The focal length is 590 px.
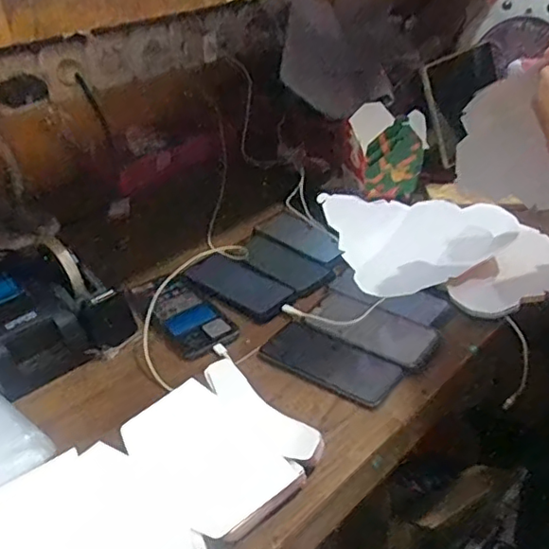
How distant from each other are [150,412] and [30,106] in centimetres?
54.1

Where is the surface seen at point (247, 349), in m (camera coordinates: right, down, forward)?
(-0.032, 0.094, 0.727)

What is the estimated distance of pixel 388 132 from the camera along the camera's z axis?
2.919 feet

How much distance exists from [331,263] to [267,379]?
22.9cm

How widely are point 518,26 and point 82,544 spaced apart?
1156 mm

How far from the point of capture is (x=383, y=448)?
59.5 centimetres

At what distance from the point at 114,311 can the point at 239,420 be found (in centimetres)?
23.6

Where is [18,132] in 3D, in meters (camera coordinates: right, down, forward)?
(-0.371, -0.200, 0.940)

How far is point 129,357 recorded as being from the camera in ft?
2.325

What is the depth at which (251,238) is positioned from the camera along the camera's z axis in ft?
2.980

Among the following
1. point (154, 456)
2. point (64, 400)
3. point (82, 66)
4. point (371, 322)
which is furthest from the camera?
point (82, 66)

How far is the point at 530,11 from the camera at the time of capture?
45.23 inches

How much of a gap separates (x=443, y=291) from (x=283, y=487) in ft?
1.255

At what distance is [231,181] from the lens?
993 millimetres

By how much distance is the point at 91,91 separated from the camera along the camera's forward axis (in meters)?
0.963

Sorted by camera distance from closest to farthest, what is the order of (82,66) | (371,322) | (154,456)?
(154,456) → (371,322) → (82,66)

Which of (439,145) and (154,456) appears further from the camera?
(439,145)

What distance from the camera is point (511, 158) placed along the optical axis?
693mm

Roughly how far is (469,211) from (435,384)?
1.299ft

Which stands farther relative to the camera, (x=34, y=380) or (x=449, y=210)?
(x=449, y=210)

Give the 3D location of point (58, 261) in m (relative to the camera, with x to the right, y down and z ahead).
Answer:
(-0.259, -0.011, 0.747)

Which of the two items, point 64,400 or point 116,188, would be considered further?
point 116,188

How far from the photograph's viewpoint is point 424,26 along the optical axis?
1123 mm
